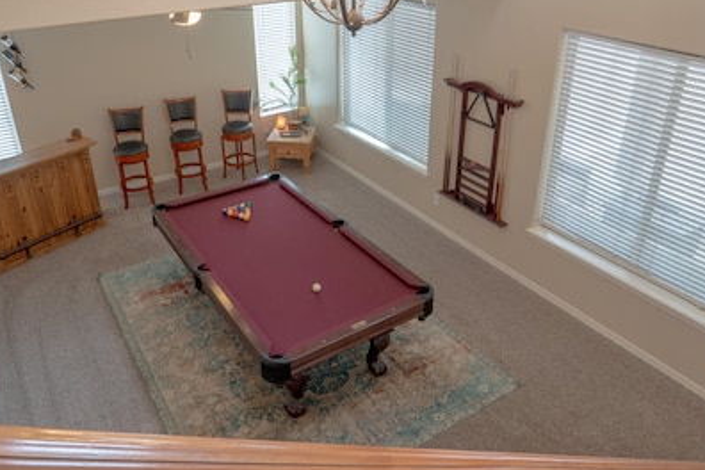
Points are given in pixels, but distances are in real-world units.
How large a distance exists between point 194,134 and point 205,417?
4.16 meters

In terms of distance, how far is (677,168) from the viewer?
183 inches

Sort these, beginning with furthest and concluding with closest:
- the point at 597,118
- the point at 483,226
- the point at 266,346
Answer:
the point at 483,226
the point at 597,118
the point at 266,346

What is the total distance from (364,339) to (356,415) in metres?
0.66

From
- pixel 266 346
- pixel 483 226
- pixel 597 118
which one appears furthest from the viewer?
pixel 483 226

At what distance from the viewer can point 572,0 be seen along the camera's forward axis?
4.97 metres

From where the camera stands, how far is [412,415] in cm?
457

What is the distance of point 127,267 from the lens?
640 cm

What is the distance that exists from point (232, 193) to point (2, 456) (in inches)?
223

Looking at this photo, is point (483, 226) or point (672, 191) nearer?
point (672, 191)

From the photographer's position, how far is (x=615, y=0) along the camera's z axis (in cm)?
468

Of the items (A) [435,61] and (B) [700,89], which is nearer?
(B) [700,89]

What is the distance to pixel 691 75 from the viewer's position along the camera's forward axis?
4.42m

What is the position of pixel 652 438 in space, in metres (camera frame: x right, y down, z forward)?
(2.10, 1.43, 4.38)

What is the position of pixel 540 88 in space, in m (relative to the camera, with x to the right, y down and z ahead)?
(1.57, -1.22, 5.42)

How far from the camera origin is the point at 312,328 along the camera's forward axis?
4.33 meters

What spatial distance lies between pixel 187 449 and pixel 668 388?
4.95 meters

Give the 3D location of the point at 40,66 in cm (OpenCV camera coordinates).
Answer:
(-335, -179, 698)

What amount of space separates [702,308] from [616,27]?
217 centimetres

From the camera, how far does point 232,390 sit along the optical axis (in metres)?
4.80

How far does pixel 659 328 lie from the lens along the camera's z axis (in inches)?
195

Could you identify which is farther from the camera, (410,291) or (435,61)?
(435,61)

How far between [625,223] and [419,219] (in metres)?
2.58
